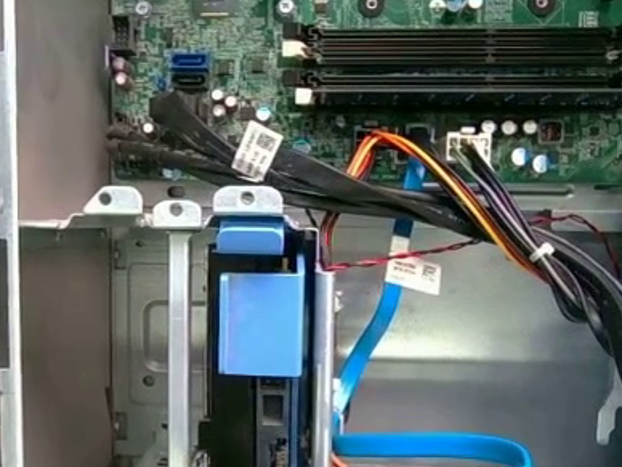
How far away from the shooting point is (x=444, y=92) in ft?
0.92

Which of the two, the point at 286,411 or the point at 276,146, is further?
the point at 276,146

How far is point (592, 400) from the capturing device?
1.054ft

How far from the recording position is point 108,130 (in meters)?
0.29

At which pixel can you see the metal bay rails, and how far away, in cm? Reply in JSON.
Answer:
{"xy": [177, 366], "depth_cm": 16.1}

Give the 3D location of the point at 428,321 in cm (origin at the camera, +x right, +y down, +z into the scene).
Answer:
(5.8, 4.4, 31.9)

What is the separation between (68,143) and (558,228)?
0.22 meters

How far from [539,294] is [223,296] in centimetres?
20.9

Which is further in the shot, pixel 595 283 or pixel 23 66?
pixel 595 283

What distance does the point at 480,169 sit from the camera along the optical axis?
0.26 m

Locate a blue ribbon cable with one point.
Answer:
(441, 446)

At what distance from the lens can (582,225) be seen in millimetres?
310

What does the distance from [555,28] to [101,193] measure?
0.734 ft

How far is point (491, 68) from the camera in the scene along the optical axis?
29.3cm

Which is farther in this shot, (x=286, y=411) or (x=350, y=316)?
(x=350, y=316)

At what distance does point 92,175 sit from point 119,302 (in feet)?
0.23

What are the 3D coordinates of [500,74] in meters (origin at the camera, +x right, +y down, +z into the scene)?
(0.082, -0.069, 0.291)

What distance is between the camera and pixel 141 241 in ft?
1.02

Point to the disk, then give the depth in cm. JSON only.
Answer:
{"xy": [262, 321], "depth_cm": 15.9}

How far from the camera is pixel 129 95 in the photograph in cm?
29.4
